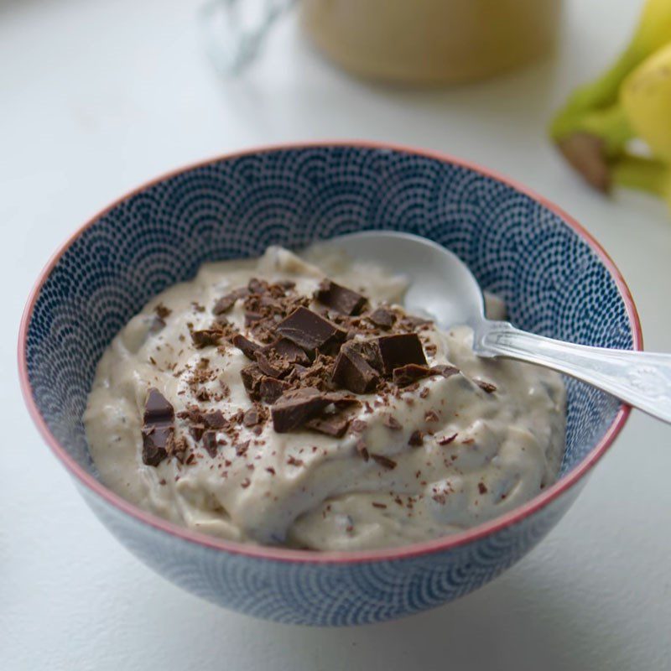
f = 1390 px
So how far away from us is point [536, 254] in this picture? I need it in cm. Approximately 38.1 cm.
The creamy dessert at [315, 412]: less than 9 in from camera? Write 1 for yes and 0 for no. 0
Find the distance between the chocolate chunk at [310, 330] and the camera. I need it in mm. About 350 mm from the camera.
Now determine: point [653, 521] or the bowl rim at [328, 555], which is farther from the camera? That's point [653, 521].
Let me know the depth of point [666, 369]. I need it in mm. The depth is 316 mm.
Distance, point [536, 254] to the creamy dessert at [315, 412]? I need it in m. About 0.091 m apart.
